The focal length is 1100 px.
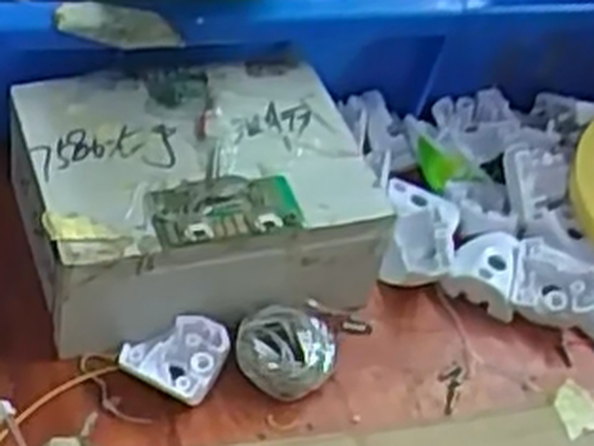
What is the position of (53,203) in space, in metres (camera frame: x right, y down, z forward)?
(-0.082, -0.007, 0.365)

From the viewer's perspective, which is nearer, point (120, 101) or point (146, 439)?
point (146, 439)

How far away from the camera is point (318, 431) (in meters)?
0.383

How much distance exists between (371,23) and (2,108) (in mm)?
150

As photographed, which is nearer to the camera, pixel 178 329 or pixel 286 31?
pixel 178 329

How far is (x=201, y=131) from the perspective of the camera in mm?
403

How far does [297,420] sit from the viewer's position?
384mm

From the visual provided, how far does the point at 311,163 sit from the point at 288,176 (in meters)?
0.014

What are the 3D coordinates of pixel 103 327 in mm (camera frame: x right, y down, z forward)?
(-67, 37, 379)

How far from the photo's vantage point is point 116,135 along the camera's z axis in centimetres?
39.5

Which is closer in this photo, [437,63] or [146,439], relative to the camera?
[146,439]

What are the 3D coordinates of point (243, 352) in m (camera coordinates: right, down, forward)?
(-0.019, 0.045, 0.382)

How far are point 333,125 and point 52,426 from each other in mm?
154

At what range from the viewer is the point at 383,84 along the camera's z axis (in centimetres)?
47.7

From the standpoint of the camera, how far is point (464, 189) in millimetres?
464

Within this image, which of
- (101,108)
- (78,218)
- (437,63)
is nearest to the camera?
(78,218)

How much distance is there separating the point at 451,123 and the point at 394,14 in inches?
3.01

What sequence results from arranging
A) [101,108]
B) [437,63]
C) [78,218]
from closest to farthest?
[78,218]
[101,108]
[437,63]

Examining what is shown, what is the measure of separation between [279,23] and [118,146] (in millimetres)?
83

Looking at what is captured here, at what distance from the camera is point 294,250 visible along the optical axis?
0.384 m

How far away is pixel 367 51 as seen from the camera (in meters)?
0.457

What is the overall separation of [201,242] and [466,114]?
18.0 centimetres

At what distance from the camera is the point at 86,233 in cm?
35.9
